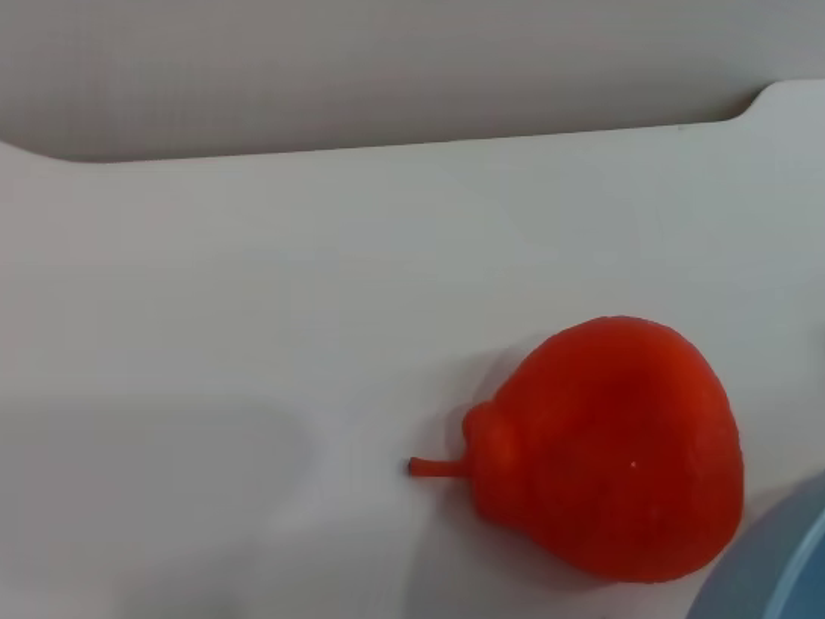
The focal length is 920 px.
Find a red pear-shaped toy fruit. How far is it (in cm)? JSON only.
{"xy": [603, 451], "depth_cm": 27.1}
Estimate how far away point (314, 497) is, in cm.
29.0
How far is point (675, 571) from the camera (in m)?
0.276
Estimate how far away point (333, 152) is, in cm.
37.1
